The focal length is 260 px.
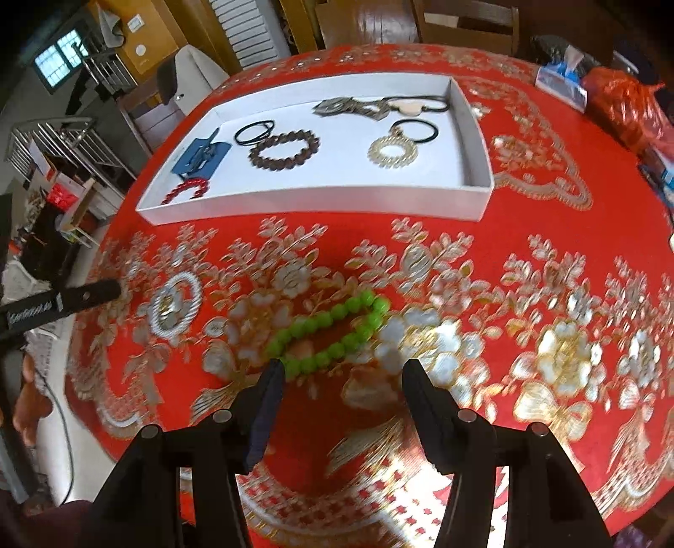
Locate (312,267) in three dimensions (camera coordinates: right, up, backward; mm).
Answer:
(-18, 21, -172)

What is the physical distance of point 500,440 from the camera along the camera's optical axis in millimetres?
64

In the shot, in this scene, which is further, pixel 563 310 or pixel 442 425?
pixel 563 310

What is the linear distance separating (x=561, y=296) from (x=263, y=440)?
7.51 inches

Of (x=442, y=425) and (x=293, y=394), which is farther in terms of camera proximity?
(x=293, y=394)

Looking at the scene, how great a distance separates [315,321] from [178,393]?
0.121 m

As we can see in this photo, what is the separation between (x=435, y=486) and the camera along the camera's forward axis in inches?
4.28

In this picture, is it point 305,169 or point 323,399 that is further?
point 305,169

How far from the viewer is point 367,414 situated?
13.2 centimetres

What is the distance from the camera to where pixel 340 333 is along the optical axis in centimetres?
15.1

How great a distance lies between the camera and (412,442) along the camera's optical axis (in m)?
0.122

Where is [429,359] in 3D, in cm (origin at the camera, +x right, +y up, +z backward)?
(5.0, -3.4, -13.6)

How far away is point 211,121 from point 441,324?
1.302 ft

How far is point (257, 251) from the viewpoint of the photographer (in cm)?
18.7

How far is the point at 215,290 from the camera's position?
183 mm

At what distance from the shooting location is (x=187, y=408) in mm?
153

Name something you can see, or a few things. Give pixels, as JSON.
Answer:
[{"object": "green bead bracelet", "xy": [329, 333]}, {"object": "blue tissue pack", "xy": [560, 82]}]

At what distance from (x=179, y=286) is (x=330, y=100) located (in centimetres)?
25.7
